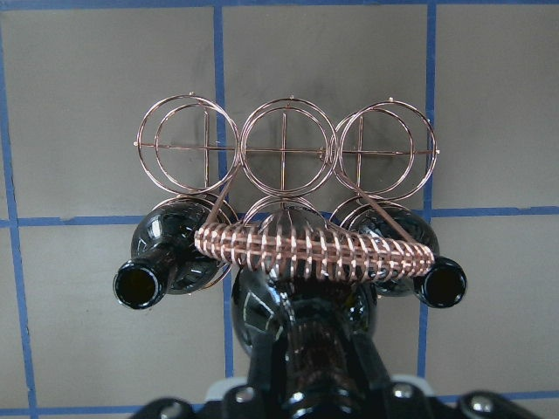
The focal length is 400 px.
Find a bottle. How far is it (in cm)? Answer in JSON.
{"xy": [166, 265], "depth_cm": 23.4}
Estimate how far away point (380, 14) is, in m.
0.444
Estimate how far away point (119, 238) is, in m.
0.472
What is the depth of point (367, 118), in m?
0.459
